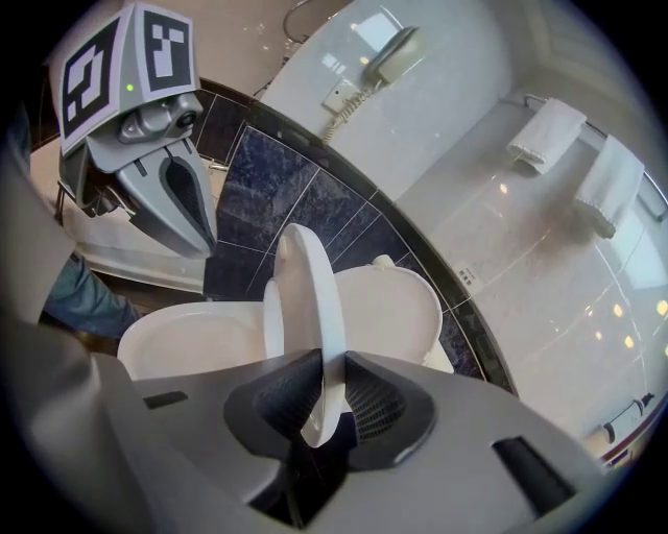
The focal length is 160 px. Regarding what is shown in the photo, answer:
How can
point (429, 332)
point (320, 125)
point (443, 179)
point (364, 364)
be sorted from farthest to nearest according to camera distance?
1. point (443, 179)
2. point (320, 125)
3. point (429, 332)
4. point (364, 364)

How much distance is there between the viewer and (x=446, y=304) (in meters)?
0.411

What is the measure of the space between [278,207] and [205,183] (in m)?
0.389

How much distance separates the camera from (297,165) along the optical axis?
0.403 metres

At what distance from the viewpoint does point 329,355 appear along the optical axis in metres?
0.103

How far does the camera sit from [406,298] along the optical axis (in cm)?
32.9

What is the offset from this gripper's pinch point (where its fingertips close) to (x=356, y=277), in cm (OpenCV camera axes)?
(6.3, -3.7, 30.5)

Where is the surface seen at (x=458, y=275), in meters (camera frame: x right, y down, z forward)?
(0.364, 0.011, 0.397)

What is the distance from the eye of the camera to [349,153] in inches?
16.25

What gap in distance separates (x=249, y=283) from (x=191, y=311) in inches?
16.31

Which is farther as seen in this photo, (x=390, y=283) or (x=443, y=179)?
(x=443, y=179)

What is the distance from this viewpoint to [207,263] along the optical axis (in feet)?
1.876

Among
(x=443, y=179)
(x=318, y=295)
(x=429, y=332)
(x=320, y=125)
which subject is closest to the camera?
(x=318, y=295)

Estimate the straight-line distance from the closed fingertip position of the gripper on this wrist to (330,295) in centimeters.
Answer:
3.7

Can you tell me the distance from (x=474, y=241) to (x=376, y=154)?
1.327 feet

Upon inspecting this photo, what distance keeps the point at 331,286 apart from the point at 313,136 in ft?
1.457

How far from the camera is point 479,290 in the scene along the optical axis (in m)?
0.346

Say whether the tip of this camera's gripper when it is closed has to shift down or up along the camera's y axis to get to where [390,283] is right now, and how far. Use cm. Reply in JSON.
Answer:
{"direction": "up", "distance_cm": 2.7}

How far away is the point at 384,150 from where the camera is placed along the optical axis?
16.74 inches

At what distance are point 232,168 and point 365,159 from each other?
0.401 meters

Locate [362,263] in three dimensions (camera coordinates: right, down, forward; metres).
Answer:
(0.121, -0.038, 0.687)

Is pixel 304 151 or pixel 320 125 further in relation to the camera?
pixel 304 151

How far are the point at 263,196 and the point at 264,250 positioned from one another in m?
0.245

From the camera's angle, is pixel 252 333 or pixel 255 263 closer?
pixel 252 333

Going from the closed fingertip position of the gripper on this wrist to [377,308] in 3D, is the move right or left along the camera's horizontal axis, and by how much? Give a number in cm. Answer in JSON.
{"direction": "right", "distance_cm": 10.7}

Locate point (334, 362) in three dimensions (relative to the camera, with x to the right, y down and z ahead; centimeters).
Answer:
(-0.1, 6.4, 10.3)

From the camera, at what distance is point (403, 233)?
561 mm
